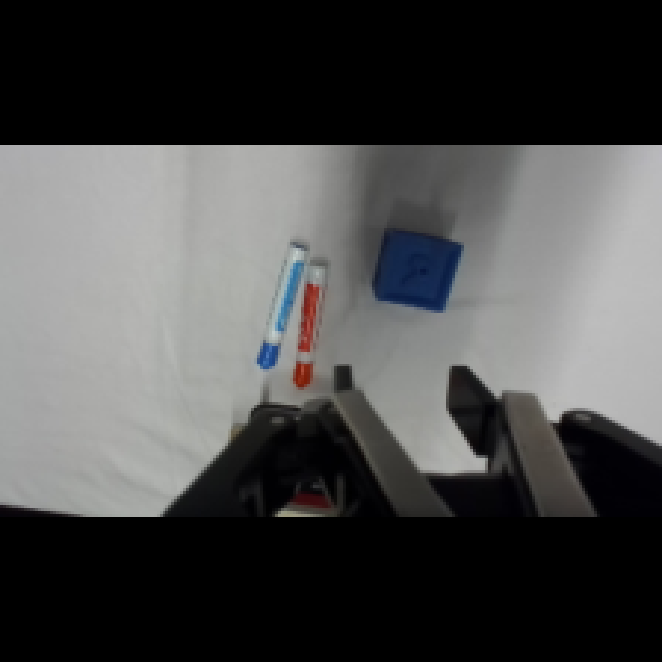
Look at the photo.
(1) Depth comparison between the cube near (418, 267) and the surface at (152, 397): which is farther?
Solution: Of the two, the cube near (418, 267) and the surface at (152, 397), the farther is the surface at (152, 397).
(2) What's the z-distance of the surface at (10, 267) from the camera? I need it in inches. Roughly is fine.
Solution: From the viewpoint of this photo, the surface at (10, 267) is 13 in away.
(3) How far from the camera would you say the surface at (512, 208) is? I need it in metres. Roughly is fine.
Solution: The surface at (512, 208) appears at a camera distance of 0.30 m.
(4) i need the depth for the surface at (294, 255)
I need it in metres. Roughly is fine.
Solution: The camera is separated from the surface at (294, 255) by 0.31 m.
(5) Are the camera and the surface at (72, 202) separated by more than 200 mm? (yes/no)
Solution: Yes.
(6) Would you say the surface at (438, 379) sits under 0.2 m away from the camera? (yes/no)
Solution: No.
